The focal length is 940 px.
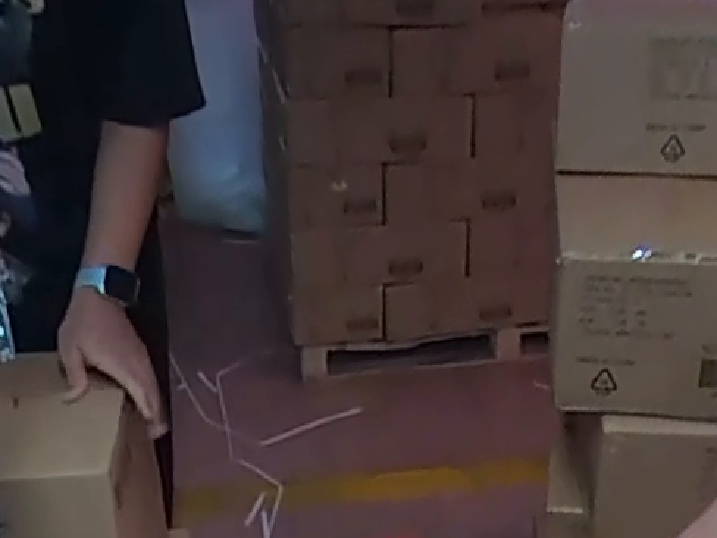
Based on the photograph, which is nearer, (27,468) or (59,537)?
(59,537)

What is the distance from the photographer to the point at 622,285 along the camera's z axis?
850 millimetres

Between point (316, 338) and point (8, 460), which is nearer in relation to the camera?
point (8, 460)

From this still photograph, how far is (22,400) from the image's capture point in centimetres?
104.6

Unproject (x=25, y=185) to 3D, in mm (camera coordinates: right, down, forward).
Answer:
(-408, -102, 1172)

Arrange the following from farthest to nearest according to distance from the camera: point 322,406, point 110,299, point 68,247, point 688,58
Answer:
point 322,406 → point 68,247 → point 110,299 → point 688,58

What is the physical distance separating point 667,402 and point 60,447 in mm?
691

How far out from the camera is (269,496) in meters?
2.405

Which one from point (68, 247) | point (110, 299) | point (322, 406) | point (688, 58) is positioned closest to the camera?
point (688, 58)

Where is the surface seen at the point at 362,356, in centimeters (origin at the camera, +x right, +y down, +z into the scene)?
(1.1, 25.4, 272.4)

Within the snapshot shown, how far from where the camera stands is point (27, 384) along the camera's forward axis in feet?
3.456

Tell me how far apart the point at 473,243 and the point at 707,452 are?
1677mm

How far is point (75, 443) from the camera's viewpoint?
112.7cm

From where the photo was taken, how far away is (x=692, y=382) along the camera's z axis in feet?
2.944

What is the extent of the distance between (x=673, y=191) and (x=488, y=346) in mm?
1751

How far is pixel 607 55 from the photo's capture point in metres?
1.082

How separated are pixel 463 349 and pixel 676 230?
1.718 m

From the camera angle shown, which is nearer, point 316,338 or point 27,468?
point 27,468

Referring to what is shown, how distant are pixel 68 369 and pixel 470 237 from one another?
1.663 m

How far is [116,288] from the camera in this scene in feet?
3.629

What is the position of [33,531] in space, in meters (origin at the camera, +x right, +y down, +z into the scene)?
(-0.332, 0.268, 0.975)

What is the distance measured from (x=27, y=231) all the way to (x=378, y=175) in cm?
120.2

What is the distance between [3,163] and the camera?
1.168m
